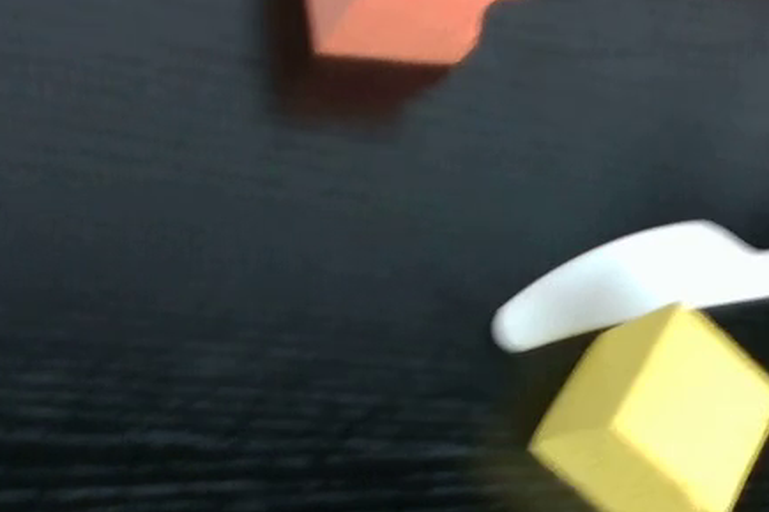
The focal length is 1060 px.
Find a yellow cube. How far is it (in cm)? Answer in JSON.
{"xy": [658, 422], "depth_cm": 22.3}
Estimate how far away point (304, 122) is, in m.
0.243
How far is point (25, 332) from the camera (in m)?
0.206
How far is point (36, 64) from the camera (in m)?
0.219
